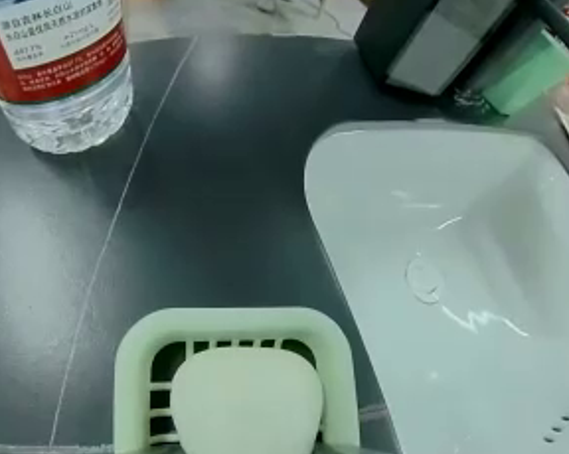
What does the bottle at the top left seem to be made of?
Clear plastic.
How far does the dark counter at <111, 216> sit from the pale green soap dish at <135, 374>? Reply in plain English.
Straight-line distance, the pale green soap dish at <135, 374> to the dark counter at <111, 216>: 7.3 centimetres.
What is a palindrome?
A palindrome is a word or phrase that reads the same forwards and backwards, such as "level".
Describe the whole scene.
A dark tabletop with thin pale lines holds a clear bottle with a red and white label at the top left. A large, glossy white basin-like object is on the right, and a pale green slotted holder with a rounded pale green object in it is at the bottom. Part of a dark box and a light green item show at the top right.
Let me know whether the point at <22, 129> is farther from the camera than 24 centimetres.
No.
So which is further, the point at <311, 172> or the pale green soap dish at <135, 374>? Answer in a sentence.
Of the pair the point at <311, 172> and the pale green soap dish at <135, 374>, the one farther out is the point at <311, 172>.
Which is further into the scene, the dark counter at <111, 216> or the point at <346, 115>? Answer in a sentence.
Ranking the dark counter at <111, 216> and the point at <346, 115> by depth, the farther comes out as the point at <346, 115>.
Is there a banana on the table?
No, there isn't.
